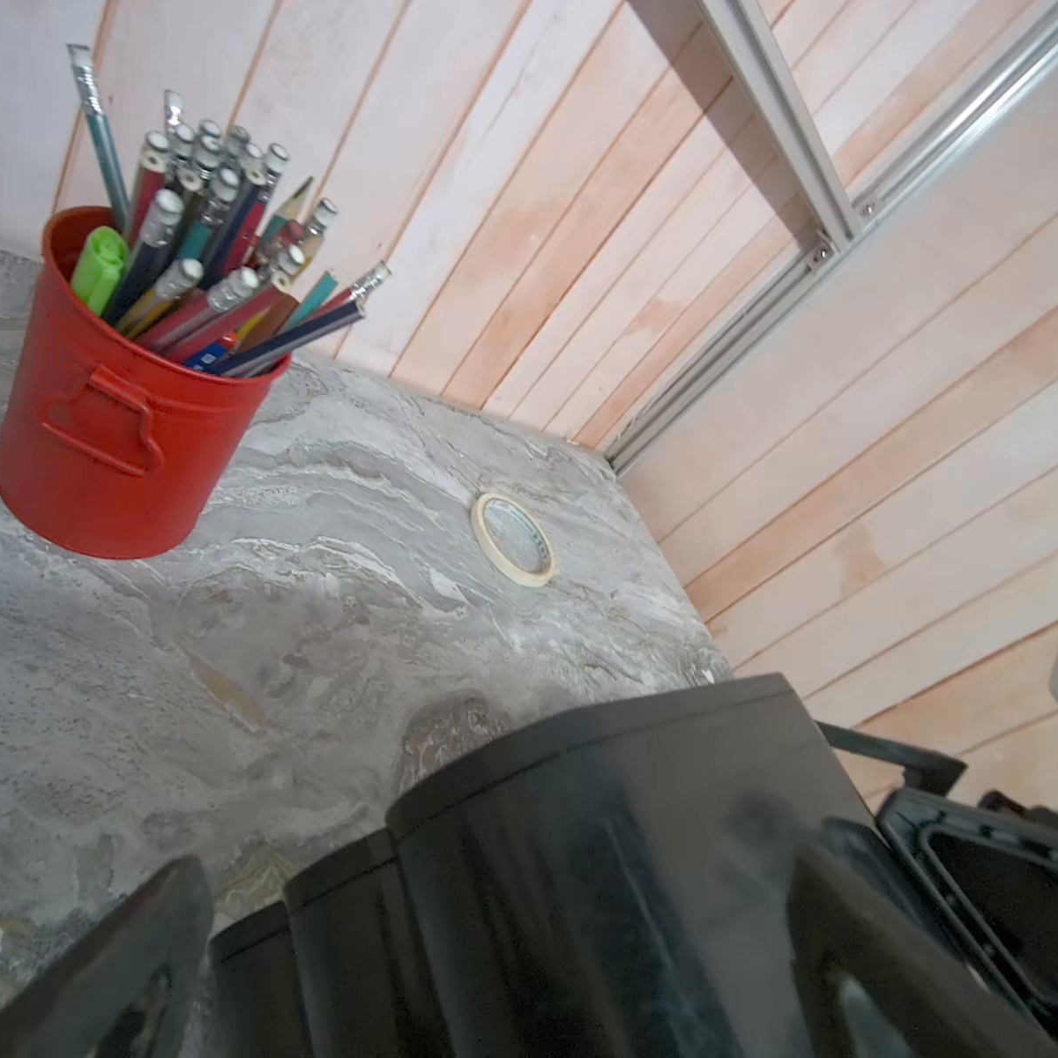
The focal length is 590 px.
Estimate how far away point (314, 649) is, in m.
0.328
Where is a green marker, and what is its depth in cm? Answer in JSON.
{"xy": [98, 260], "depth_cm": 19.4}
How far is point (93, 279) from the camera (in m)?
0.199
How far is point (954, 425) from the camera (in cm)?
63.1
